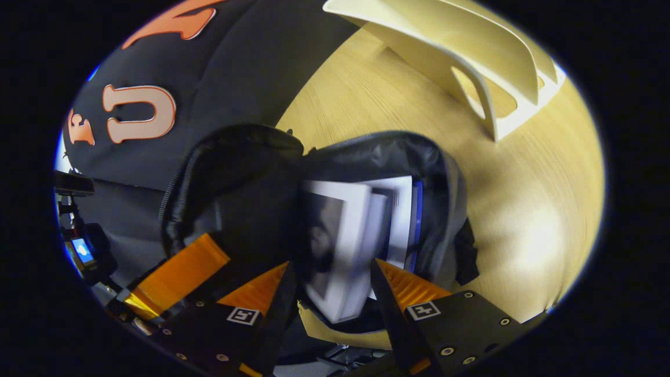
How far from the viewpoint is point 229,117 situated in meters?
0.491

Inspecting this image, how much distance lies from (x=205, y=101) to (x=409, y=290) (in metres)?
0.624

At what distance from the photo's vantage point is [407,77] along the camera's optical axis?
22.8cm

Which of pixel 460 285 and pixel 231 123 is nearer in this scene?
pixel 460 285

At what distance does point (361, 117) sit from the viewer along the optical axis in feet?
0.991

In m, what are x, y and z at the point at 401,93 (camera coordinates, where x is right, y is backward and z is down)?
(0.104, -0.239, -0.165)

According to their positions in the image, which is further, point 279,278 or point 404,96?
point 404,96

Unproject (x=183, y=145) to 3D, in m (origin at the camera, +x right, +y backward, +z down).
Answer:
(-0.541, -0.486, -0.177)

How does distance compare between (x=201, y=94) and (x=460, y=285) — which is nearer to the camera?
(x=460, y=285)

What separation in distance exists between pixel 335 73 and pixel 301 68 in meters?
0.135

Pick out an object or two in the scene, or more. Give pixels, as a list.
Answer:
- table (532, 207)
- book (339, 248)

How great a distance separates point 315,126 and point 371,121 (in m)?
0.179

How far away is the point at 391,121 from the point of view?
251mm

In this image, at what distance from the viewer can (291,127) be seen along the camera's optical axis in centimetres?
53.1

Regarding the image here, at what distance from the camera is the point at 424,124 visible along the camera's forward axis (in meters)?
0.209

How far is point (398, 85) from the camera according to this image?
0.242 m

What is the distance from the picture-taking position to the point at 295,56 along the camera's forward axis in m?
0.383

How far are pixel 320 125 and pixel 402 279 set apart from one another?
387 millimetres
